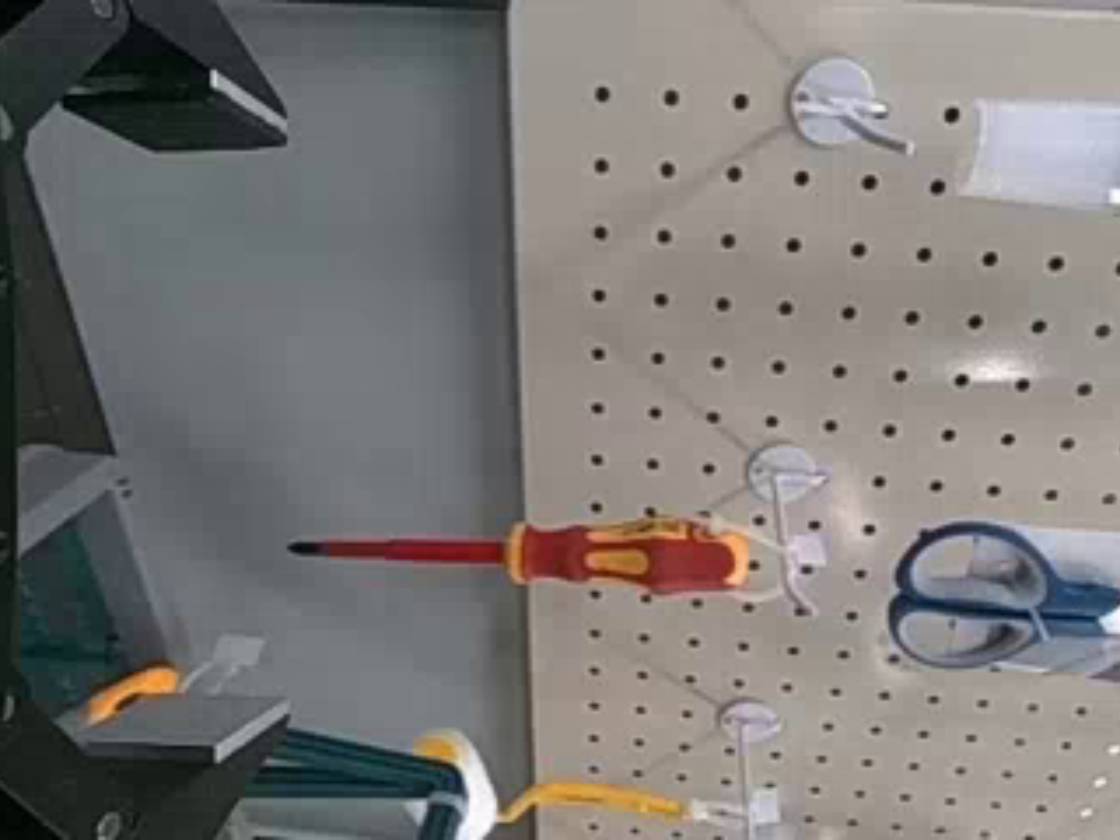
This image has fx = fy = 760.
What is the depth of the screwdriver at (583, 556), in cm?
33.3
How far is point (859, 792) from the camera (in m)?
0.490
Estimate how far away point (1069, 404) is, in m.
0.360
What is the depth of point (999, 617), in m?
0.310
